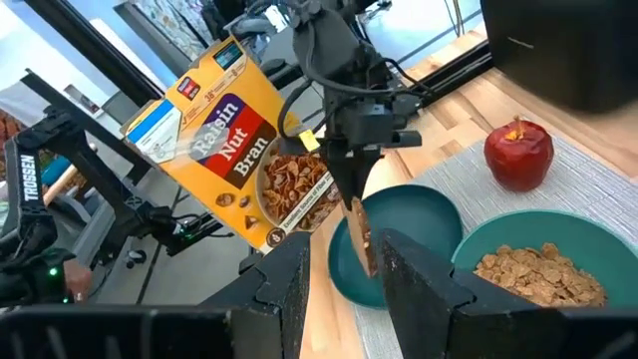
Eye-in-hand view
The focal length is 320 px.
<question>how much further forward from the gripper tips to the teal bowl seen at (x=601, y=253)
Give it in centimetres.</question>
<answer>For the fingertips to be even with the teal bowl seen at (x=601, y=253), the arm must advance 16 centimetres.</answer>
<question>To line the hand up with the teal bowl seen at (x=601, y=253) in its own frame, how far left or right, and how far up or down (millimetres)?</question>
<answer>The in-plane displacement from the gripper axis to the teal bowl seen at (x=601, y=253) amounts to 250 millimetres right and 109 millimetres down.</answer>
